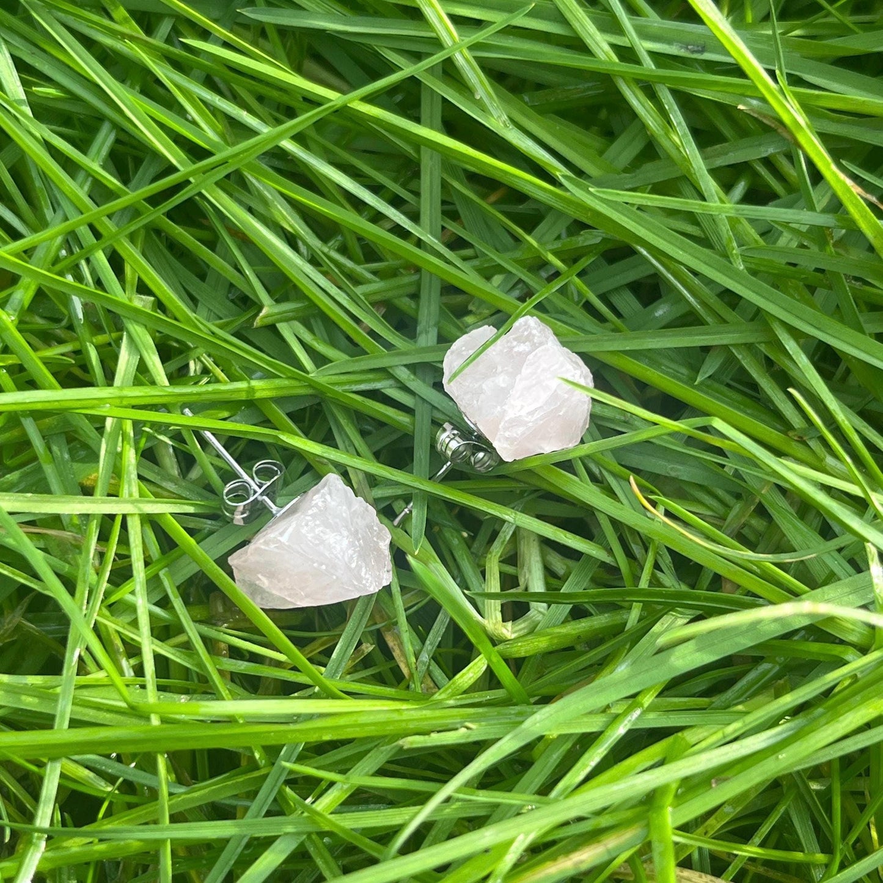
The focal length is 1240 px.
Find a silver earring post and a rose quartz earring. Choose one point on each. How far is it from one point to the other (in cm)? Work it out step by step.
Silver earring post: at (245, 483), depth ≈ 8.8 cm
Rose quartz earring: at (303, 539), depth ≈ 8.5 cm
Gap across the image ≈ 0.6 cm
Depth gap = 8.8 - 8.5 = 0.3 cm
Distance = √(gap across the image² + depth gap²) = √(0.6² + 0.3²) = 0.7 cm
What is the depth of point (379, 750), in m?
0.082
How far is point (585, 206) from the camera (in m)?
0.087
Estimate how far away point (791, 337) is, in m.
0.086
